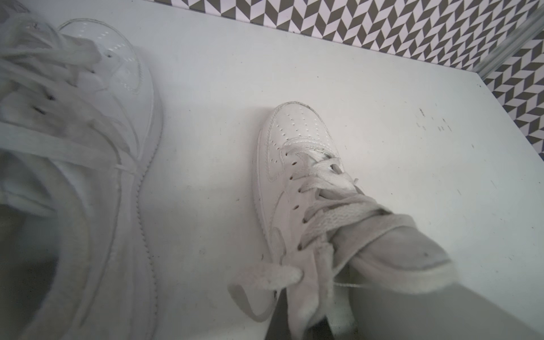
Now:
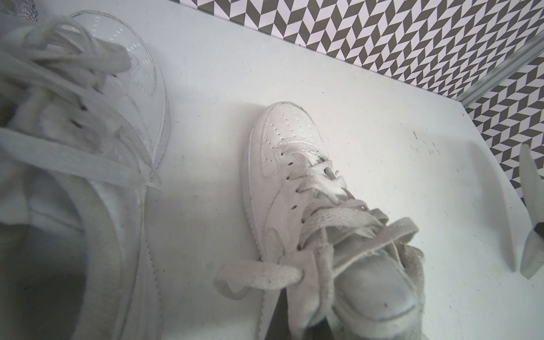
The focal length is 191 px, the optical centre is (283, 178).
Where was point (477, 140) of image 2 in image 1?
[498, 113]
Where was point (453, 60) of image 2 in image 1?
[465, 27]
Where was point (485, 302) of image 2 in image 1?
[508, 284]
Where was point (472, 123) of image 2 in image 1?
[492, 95]
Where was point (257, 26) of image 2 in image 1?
[249, 18]
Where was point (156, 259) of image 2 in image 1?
[155, 251]
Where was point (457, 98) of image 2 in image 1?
[473, 69]
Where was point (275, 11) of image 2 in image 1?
[265, 1]
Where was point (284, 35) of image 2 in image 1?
[277, 24]
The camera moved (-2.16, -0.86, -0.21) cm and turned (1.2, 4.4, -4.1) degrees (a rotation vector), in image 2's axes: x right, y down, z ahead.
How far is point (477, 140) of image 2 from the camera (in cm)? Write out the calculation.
In image 1: (498, 113)
Lens distortion: small
Corrected for the turn = (498, 113) rotated by (-1.2, -4.4, 4.1) degrees = (470, 136)
Shift in x = 470 - 477 = -7 px, too small to triangulate
Depth ≈ 51.9 cm
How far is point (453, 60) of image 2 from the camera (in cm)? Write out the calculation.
In image 1: (465, 27)
Lens distortion: small, but non-square pixels can throw off triangulation
Depth ≈ 49.2 cm
